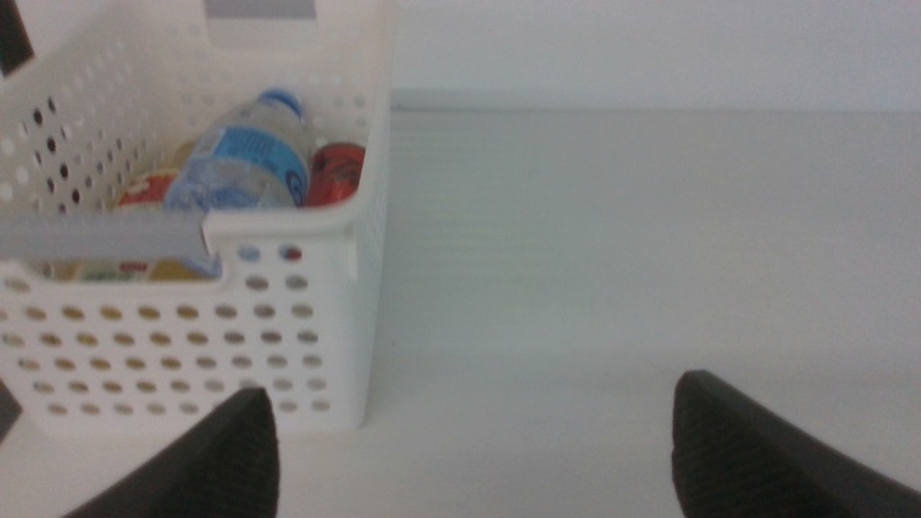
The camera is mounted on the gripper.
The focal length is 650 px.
How far is the fingertip position from the blue cap? (Unit: millimeters)
402
How far is the fingertip position from the bottle near (245,171)? (Unit: millimeters)
256
How far is the fingertip position from the red can? (Unit: millimeters)
351
